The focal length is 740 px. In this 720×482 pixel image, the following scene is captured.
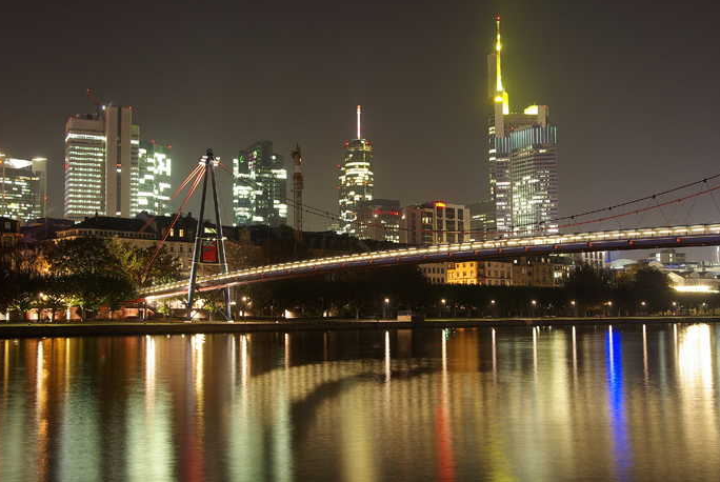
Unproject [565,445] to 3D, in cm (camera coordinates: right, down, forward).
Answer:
(393, 391, 1411)

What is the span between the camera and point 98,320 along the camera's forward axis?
7295cm

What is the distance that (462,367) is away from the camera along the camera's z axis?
103 ft

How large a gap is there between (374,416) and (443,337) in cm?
4267

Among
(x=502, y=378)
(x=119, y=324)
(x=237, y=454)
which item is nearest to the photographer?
(x=237, y=454)

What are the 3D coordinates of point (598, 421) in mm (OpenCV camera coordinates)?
(5484, 4153, 16993)

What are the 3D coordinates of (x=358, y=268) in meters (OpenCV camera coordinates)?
(-0.14, 2.67, 70.88)

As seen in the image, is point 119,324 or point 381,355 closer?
point 381,355

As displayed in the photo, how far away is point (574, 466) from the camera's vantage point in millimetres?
12240

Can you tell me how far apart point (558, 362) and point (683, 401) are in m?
14.0

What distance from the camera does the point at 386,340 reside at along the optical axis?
180ft

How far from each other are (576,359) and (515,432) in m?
22.2

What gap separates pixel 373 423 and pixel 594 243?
154ft

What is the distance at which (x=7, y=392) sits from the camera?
23217 mm

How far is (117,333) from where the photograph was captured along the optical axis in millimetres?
60655

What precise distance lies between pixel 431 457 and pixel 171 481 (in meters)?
4.46

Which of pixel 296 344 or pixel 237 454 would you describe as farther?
pixel 296 344

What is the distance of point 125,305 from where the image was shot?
78.9 m

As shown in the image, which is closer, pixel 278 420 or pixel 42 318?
pixel 278 420

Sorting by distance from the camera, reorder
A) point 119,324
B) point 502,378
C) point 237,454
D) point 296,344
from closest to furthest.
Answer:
point 237,454, point 502,378, point 296,344, point 119,324

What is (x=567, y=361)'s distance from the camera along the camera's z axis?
35111 millimetres

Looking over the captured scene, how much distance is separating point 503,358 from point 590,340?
20.8 meters

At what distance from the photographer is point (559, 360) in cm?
3580
